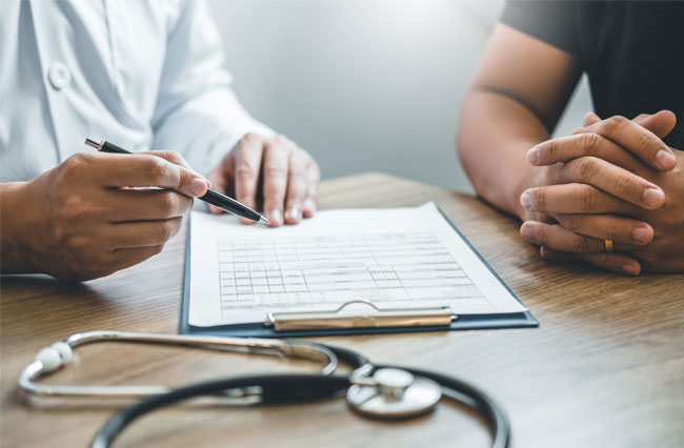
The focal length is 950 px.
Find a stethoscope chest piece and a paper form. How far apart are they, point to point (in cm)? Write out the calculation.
Stethoscope chest piece: at (393, 394), depth ≈ 50.0 cm
Paper form: at (337, 266), depth ≈ 66.8 cm
Offset in the image plane ≈ 6.7 cm
Depth offset = 66.8 − 50.0 = 16.8 cm
Total distance = √(offset in the image plane² + depth offset²) = √(6.7² + 16.8²) = 18.1 cm
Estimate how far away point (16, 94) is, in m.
0.798
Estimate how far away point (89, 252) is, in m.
0.617
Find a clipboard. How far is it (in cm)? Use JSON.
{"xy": [354, 321], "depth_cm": 57.5}
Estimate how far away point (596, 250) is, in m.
0.694
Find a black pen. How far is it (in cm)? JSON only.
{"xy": [207, 197], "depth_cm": 68.1}
